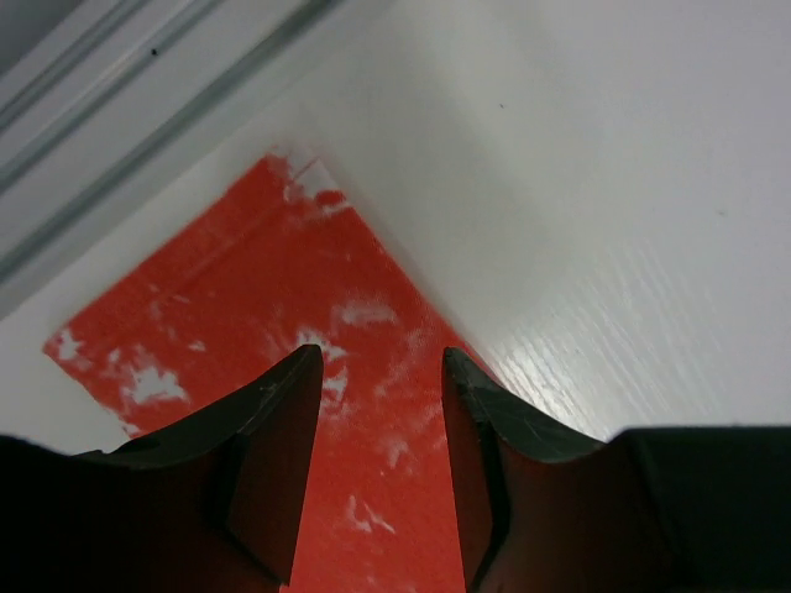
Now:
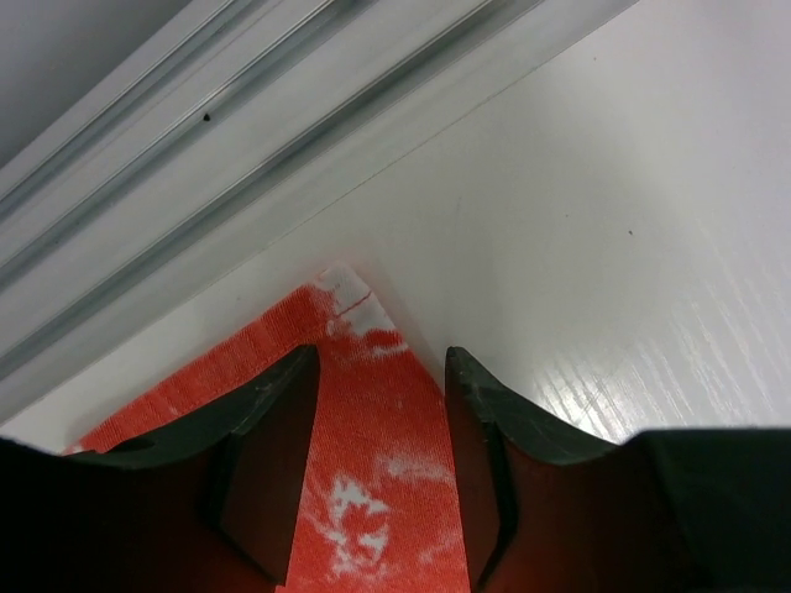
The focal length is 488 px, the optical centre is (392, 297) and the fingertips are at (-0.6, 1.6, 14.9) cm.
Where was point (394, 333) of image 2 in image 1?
[338, 192]
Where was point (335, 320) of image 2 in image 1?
[290, 185]
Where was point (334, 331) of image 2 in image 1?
[290, 197]
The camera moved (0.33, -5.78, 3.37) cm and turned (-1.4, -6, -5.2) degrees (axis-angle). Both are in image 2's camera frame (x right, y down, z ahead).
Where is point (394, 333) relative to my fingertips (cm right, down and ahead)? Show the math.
Same point in image 1: (338, 192)
Lens distortion: small
With the camera's turn undone = (338, 192) rotated by (1.4, 6, 5.2) degrees = (399, 178)
Parallax in y = 178 - 333 = -155 px
Pixels from centre = 178 - 297 = -119 px
Depth = (focal length × move down - pixels from centre × move ahead) / parallax = (488 × (-5.78) - (-119) × 3.37) / (-155) = (-2820.64 - (-401.03)) / (-155) = -2419.61 / (-155) = 15.6 cm
Right of the camera = (x - centre x) × depth / focal length = (394 - 392) × 15.6 / 488 = 0.1 cm
Down from the camera = (y - centre y) × depth / focal length = (333 - 297) × 15.6 / 488 = 1.2 cm
From the fingertips = (right, down, depth) - fingertips = (0.1, 1.2, 15.6) - (-0.6, 1.6, 14.9) = (0.7, -0.4, 0.7) cm
Is that point where the fingertips would close? maybe
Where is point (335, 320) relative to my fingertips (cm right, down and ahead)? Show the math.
Same point in image 1: (290, 185)
Lens distortion: small
With the camera's turn undone = (290, 185) rotated by (1.4, 6, 5.2) degrees = (353, 168)
Parallax in y = 168 - 320 = -152 px
Pixels from centre = 168 - 297 = -129 px
Depth = (focal length × move down - pixels from centre × move ahead) / parallax = (488 × (-5.78) - (-129) × 3.37) / (-152) = (-2820.64 - (-434.73)) / (-152) = -2385.91 / (-152) = 15.7 cm
Right of the camera = (x - centre x) × depth / focal length = (335 - 392) × 15.7 / 488 = -1.8 cm
Down from the camera = (y - centre y) × depth / focal length = (320 - 297) × 15.7 / 488 = 0.7 cm
From the fingertips = (right, down, depth) - fingertips = (-1.8, 0.7, 15.7) - (-0.6, 1.6, 14.9) = (-1.2, -0.9, 0.8) cm
Is that point where the fingertips would close? maybe
